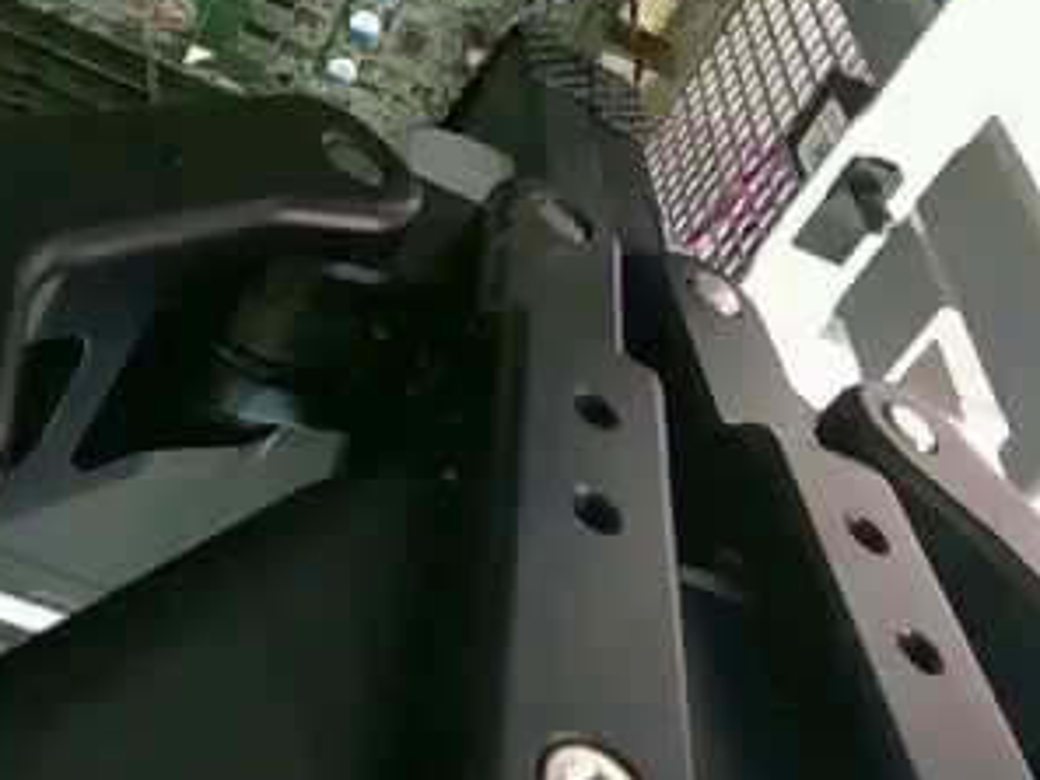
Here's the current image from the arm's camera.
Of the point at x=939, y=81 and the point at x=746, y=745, the point at x=746, y=745 is higher.
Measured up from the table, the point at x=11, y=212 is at 26.1 centimetres.
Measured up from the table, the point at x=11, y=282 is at 26.8 centimetres.
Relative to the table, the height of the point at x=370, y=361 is 24.8 centimetres.
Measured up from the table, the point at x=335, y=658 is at 28.7 centimetres.
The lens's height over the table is 33.7 centimetres.
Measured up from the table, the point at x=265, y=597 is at 28.4 centimetres.
